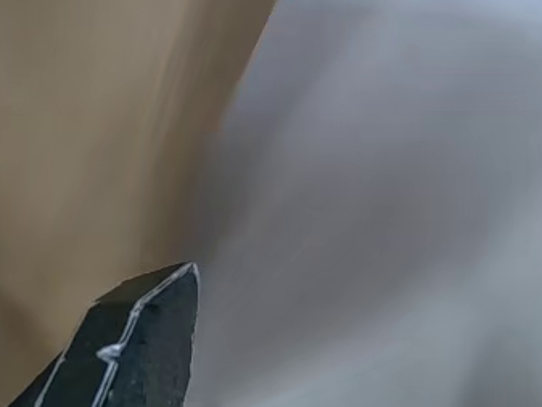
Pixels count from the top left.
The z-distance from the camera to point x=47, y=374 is 68 mm.
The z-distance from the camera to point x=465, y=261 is 153 mm.
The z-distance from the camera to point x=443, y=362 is 137 mm.
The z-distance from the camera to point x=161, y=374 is 81 mm.
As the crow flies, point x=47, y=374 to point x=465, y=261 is 111 mm.
